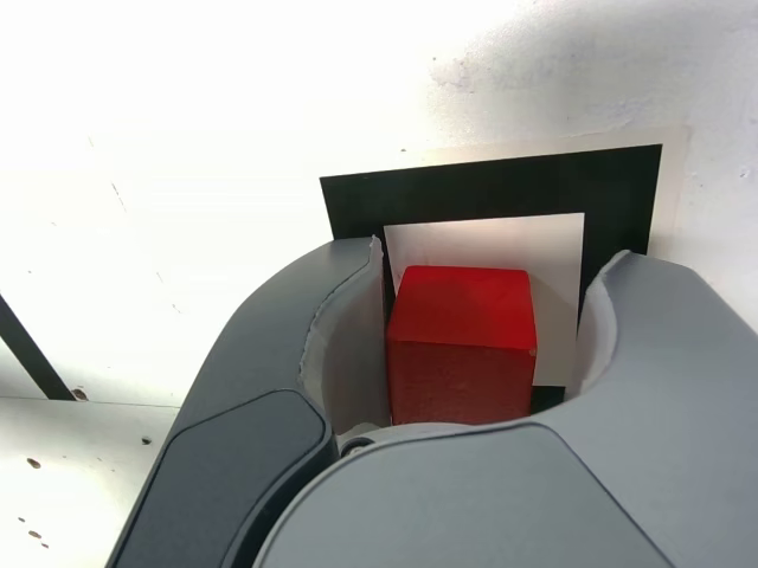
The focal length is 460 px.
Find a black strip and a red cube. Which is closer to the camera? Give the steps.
Black strip: pixel (17, 337), depth ~ 22.9 cm
Red cube: pixel (462, 336), depth ~ 12.7 cm
Compare the depths: 12.7 < 22.9
Closer: red cube
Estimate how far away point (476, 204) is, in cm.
14.1
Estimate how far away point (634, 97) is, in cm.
11.7
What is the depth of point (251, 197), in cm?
15.6
